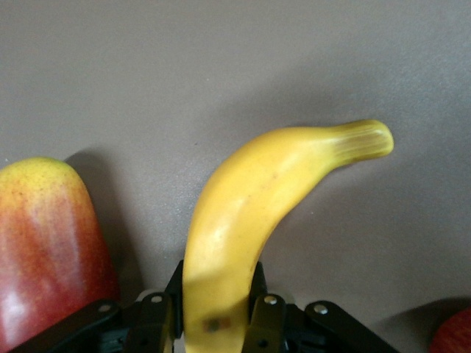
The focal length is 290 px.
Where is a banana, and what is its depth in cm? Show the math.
Pixel: (257, 185)
Edge pixels: (184, 319), (328, 127)
Span in the image = √((328 − 184)² + (319 − 127)²) = 240 px
Real span ≈ 10.6 cm
Depth = focal length × real span / span in the image = 290 × 10.6 / 240 = 12.8 cm
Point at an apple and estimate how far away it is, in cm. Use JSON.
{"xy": [56, 266], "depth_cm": 12.6}
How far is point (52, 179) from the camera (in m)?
0.134
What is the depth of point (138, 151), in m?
0.163
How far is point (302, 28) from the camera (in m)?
0.143
